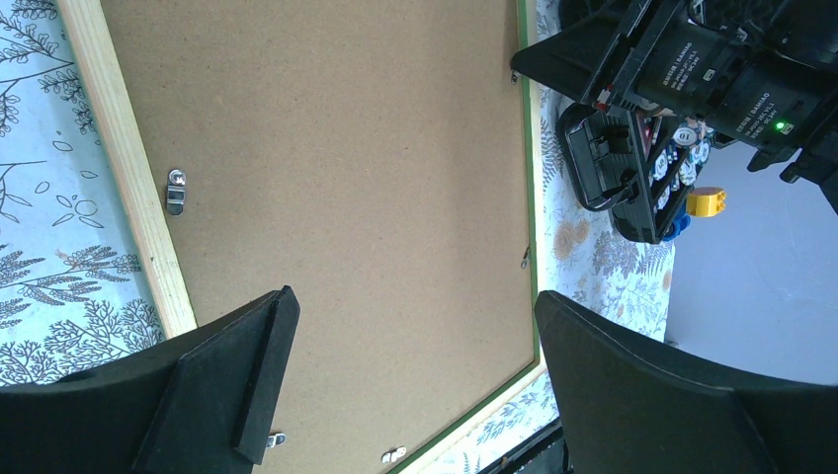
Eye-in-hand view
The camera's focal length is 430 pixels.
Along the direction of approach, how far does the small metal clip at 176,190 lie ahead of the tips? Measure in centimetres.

7.9

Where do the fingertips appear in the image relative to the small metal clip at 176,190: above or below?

below

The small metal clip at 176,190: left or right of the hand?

left

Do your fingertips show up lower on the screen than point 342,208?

yes

